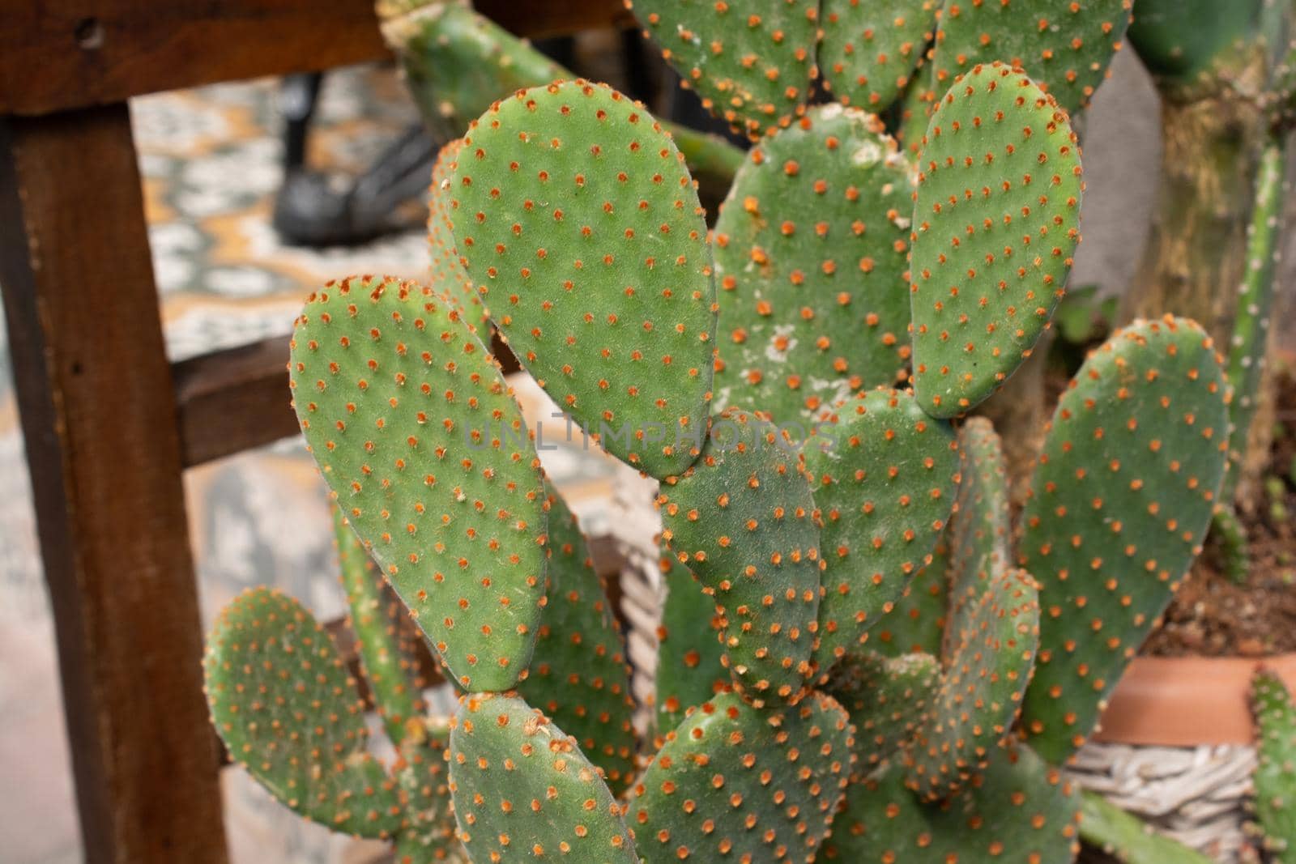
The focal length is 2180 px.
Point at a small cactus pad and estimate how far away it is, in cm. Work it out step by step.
Position in the image: (1119, 514)
Endpoints: (1049, 759), (1173, 320)
Apparent size = √((1173 − 1049)² + (759 − 320)²) = 456 px
True size ≈ 13.5 cm
Distance from the camera = focal length × true size ÷ apparent size = 2180 × 13.5 ÷ 456 = 64.5 cm
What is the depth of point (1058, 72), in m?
0.609
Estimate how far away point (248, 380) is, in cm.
77.8
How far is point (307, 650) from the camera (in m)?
0.627
